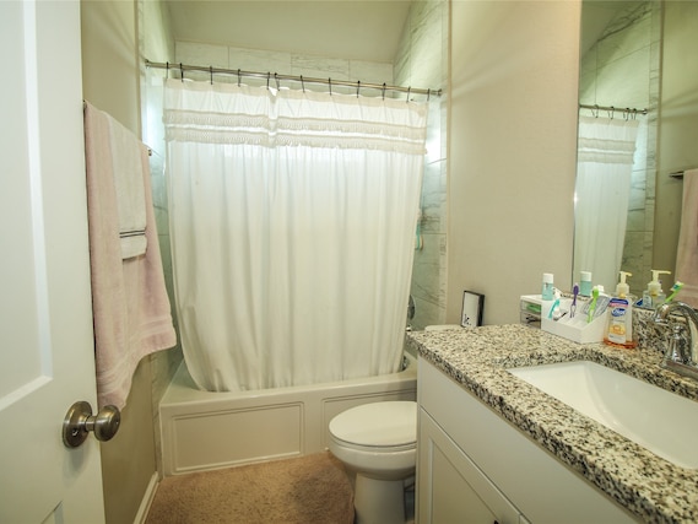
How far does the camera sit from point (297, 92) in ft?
5.93

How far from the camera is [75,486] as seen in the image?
0.55 meters

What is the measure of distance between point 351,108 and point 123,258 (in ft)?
4.64

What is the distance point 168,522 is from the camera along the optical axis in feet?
4.69

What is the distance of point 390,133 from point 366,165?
239 millimetres

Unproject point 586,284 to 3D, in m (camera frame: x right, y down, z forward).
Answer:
(0.79, 0.07, 1.09)

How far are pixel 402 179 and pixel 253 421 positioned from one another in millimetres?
1592

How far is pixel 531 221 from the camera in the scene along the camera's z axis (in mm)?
1327

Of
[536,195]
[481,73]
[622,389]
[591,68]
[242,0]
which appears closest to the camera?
[622,389]

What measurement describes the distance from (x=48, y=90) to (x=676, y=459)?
1316mm

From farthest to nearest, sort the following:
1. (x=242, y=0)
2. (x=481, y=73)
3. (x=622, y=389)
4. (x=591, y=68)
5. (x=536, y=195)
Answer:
(x=242, y=0) → (x=481, y=73) → (x=536, y=195) → (x=591, y=68) → (x=622, y=389)

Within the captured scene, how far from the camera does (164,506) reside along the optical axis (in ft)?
4.94

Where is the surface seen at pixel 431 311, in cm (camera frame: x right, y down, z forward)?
(53, 31, 210)

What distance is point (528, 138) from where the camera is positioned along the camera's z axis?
1334mm

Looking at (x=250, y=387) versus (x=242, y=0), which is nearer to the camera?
(x=250, y=387)

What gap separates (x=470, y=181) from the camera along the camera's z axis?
1.70 meters

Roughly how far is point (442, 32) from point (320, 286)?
164 cm

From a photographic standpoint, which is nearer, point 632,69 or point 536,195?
point 632,69

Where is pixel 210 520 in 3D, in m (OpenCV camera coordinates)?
(-0.61, 1.13, 1.44)

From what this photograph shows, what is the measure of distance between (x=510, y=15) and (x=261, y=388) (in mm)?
2172

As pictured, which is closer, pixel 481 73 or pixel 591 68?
pixel 591 68

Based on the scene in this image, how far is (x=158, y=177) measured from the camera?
6.01 ft

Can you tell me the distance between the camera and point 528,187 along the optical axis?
1.34 m
